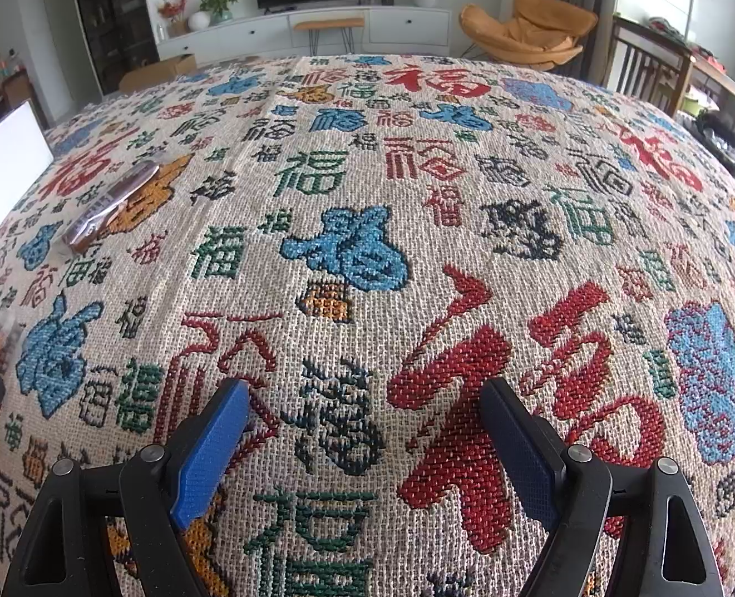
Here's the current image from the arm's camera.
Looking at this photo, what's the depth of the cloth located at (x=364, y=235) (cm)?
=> Somewhere near 16.6 centimetres.
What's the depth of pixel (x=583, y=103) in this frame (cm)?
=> Pixel (x=583, y=103) sits about 31.2 centimetres away.
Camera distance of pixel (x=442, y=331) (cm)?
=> About 13.2 centimetres.
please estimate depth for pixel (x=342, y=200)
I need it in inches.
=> It's 7.1 inches away.
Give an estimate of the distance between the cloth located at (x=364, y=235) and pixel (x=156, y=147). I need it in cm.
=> About 23.4 centimetres apart.
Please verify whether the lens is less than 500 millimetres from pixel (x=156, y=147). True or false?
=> True.
